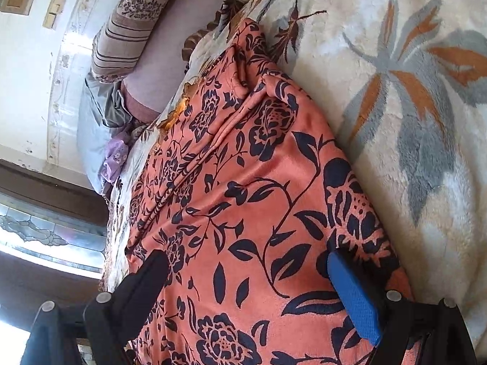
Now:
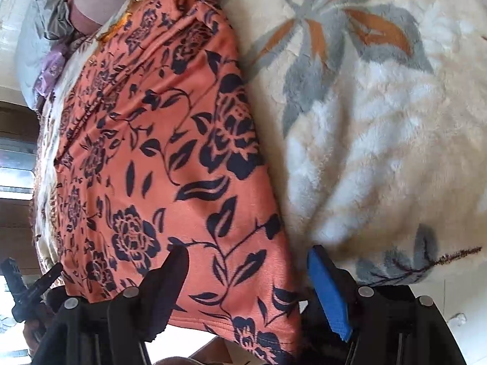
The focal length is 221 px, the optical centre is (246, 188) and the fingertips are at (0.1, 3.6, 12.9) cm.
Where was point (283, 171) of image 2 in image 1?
[421, 266]
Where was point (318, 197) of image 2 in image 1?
[463, 286]
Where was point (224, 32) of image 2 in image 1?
[305, 106]
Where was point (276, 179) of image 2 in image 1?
[414, 278]
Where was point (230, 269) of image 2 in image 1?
out of view
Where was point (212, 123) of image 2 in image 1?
[329, 227]
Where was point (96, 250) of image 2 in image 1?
[176, 351]
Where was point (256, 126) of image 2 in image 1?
[381, 220]
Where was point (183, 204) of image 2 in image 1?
[295, 318]
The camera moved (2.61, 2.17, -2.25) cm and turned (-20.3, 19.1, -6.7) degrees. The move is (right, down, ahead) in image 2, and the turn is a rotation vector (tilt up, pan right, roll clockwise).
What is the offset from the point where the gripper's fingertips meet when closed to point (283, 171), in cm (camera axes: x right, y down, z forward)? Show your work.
Same point in image 1: (421, 266)
Lens distortion: too large to triangulate
Depth ≈ 12.8 cm
Right of the camera = (x - centre x) × depth / focal length = (283 - 246) × 12.8 / 221 = 2.1 cm
Down from the camera = (y - centre y) × depth / focal length = (171 - 188) × 12.8 / 221 = -1.0 cm
Offset = (right, down, depth) - fingertips = (2.1, -1.0, 12.8) - (0.1, 3.6, 12.9) = (2.0, -4.6, -0.1) cm
Between the fingers? no
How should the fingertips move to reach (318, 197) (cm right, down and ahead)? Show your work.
Same point in image 1: (463, 286)
Lens distortion: too large to triangulate
Depth ≈ 11.7 cm
Right of the camera ≈ 4.0 cm
Down from the camera ≈ 0.5 cm
Offset = (right, down, depth) - fingertips = (4.0, 0.5, 11.7) - (0.1, 3.6, 12.9) = (3.9, -3.1, -1.2) cm
Between the fingers? no
